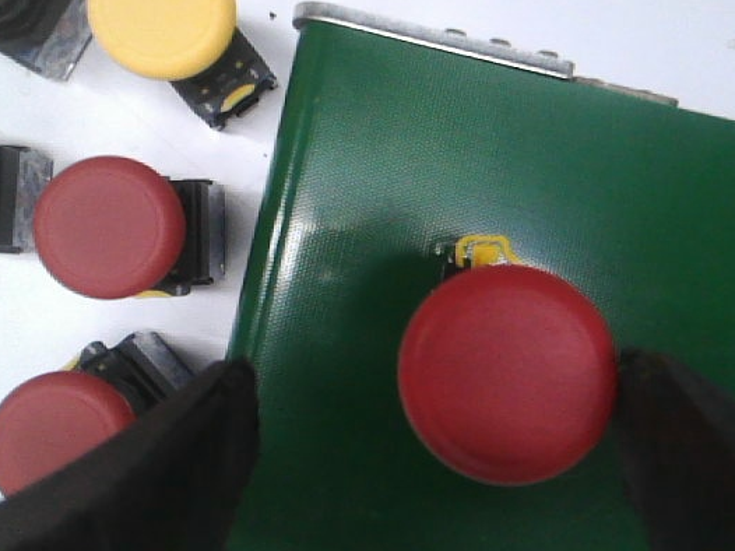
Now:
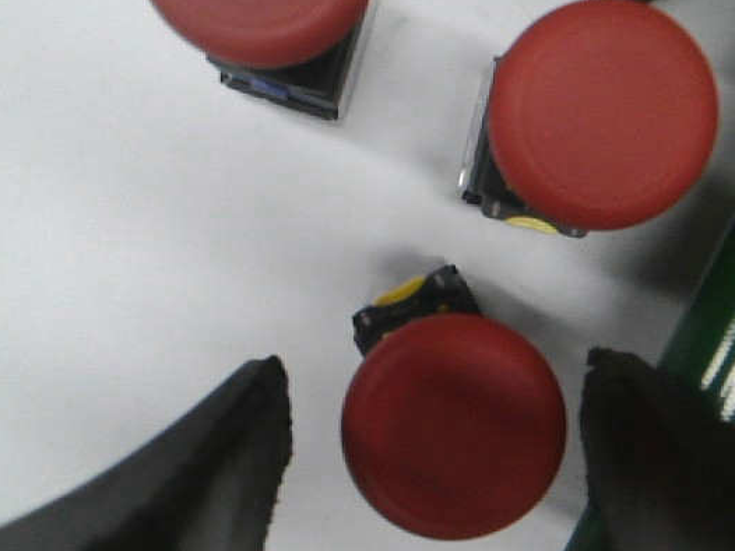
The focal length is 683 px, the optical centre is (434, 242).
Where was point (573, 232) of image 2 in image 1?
[180, 293]
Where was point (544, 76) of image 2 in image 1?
[57, 212]
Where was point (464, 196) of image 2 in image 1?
hidden
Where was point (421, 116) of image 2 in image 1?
hidden
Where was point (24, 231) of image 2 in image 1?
out of view
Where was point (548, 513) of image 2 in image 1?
hidden
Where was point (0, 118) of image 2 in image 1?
out of view
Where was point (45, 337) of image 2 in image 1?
out of view
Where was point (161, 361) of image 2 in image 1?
out of view
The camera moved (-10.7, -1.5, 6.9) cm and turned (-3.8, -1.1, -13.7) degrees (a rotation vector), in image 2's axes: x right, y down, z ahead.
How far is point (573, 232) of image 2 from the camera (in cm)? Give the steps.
In image 1: (180, 293)
Lens distortion: small
Without the rotation = (180, 293) rotated by (3.8, 1.1, 13.7) degrees = (195, 188)
Disparity in x = 195 - 573 = -378 px
Pixels from centre = 195 - 434 = -239 px
Depth = (focal length * move right - pixels from centre * move ahead) / disparity = (683 * (-10.7) - (-239) * 6.9) / (-378) = (-7308.1 - (-1649.1)) / (-378) = -5659 / (-378) = 15.0 cm
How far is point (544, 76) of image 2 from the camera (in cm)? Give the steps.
In image 1: (57, 212)
Lens distortion: small
Without the rotation = (57, 212) rotated by (3.8, 1.1, 13.7) degrees = (94, 80)
Disparity in x = 94 - 544 = -450 px
Pixels from centre = 94 - 434 = -340 px
Depth = (focal length * move right - pixels from centre * move ahead) / disparity = (683 * (-10.7) - (-340) * 6.9) / (-450) = (-7308.1 - (-2346)) / (-450) = -4962.1 / (-450) = 11.0 cm
